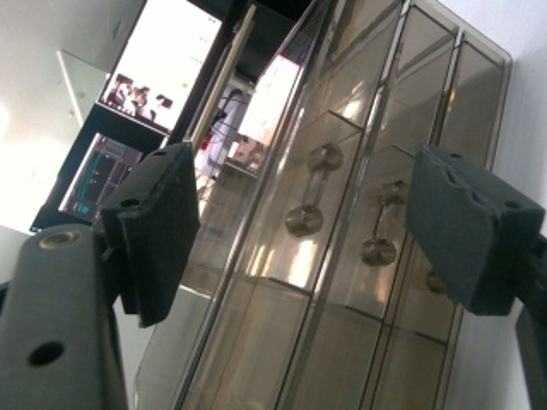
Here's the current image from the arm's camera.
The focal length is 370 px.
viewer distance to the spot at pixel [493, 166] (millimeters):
175
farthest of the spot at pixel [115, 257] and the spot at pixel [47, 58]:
spot at pixel [47, 58]
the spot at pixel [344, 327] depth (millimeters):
139
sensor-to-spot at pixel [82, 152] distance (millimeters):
1357
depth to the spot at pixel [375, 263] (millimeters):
147
